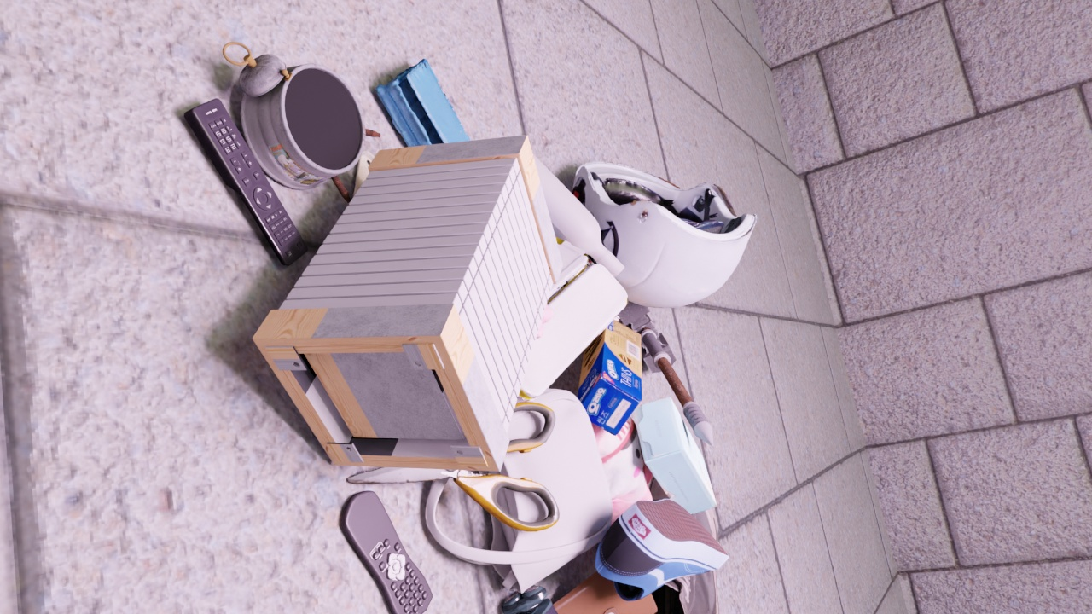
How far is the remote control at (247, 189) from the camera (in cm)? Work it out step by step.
Edge pixels: (199, 105), (294, 261)
Real size across the line of sight ≈ 14.5 cm
Size in the image = √((294 − 199)² + (261 − 105)²) = 183 px
Focal length ≈ 780 px
Distance = focal length × real size / size in the image = 780 × 14.5 / 183 = 61.8 cm
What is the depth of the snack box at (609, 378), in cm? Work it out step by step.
Edge pixels: (620, 322), (605, 431)
Real size across the line of sight ≈ 13.3 cm
Size in the image = √((620 − 605)² + (431 − 322)²) = 110 px
Distance = focal length × real size / size in the image = 780 × 13.3 / 110 = 94.3 cm
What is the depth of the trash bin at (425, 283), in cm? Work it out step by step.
Edge pixels: (406, 148), (406, 468)
Real size across the line of sight ≈ 26.4 cm
Size in the image = 468 − 148 = 320 px
Distance = focal length × real size / size in the image = 780 × 26.4 / 320 = 64.3 cm
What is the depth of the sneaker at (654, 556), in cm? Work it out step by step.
Edge pixels: (618, 594), (697, 519)
Real size across the line of sight ≈ 11.9 cm
Size in the image = √((697 − 618)² + (594 − 519)²) = 109 px
Distance = focal length × real size / size in the image = 780 × 11.9 / 109 = 85.2 cm
